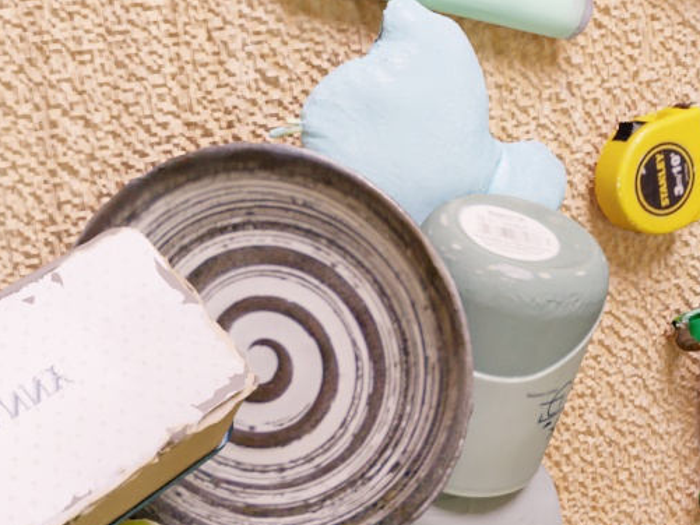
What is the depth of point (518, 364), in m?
0.508
